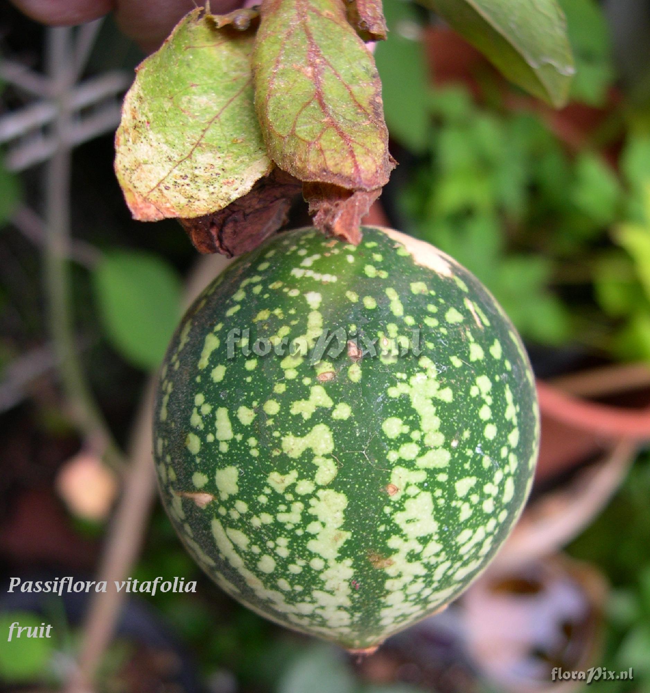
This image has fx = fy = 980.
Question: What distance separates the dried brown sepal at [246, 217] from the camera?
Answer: 13.3 centimetres, roughly.

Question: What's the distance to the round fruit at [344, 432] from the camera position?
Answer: It's roughly 12.2 centimetres from the lens.

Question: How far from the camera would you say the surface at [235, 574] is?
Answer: 13.0 centimetres.

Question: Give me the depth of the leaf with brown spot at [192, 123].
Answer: The camera is 12.4 centimetres from the leaf with brown spot at [192, 123].

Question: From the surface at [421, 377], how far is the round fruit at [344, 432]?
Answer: Estimated: 1.2 centimetres.

